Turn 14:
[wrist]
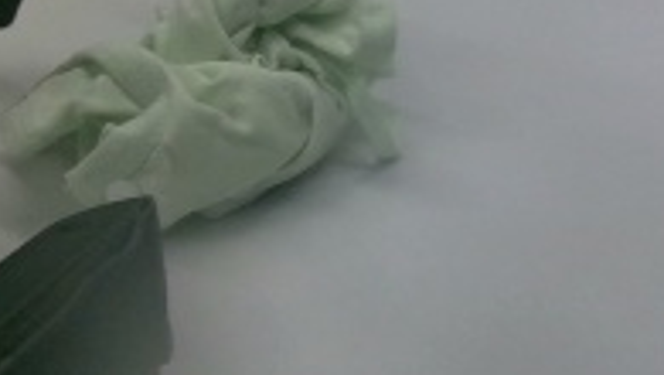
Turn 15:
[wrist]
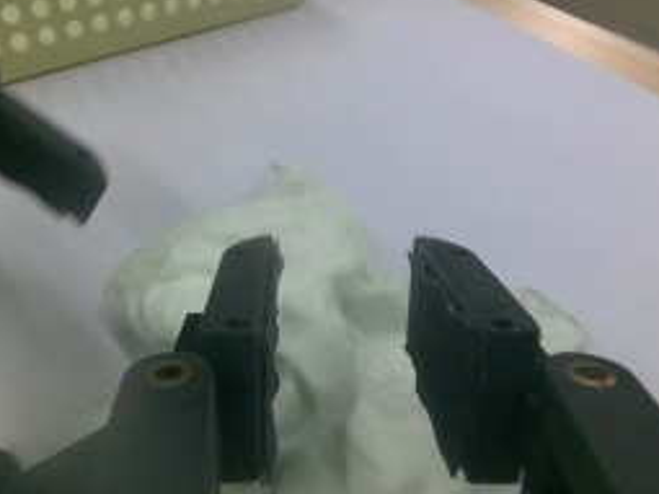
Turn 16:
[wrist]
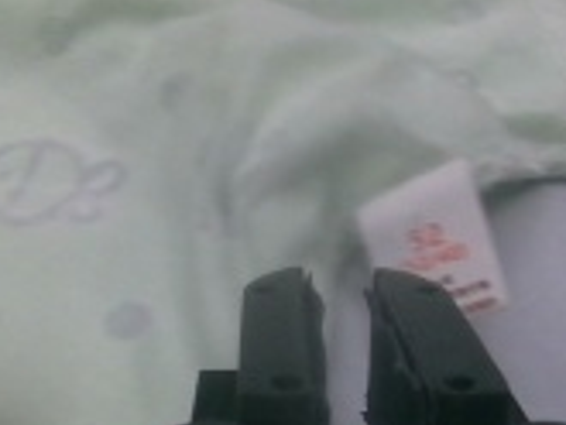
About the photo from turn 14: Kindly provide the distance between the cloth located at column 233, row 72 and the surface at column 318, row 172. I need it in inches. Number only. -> 1.8
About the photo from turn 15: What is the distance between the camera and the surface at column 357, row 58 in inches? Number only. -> 13.8
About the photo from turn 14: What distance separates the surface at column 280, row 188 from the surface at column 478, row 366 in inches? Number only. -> 3.6
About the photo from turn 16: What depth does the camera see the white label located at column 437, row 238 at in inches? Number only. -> 4.9
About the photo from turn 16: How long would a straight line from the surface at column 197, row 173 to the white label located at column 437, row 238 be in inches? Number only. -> 1.9
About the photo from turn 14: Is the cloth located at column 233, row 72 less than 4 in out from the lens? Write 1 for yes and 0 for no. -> 0
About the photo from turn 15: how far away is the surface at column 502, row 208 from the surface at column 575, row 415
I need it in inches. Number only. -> 8.3
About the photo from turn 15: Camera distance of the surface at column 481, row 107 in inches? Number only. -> 12.7
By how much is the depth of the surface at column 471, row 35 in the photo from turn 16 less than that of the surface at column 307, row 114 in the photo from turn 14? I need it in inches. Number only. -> 2.0
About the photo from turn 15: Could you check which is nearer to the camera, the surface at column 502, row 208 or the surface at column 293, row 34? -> surface at column 502, row 208
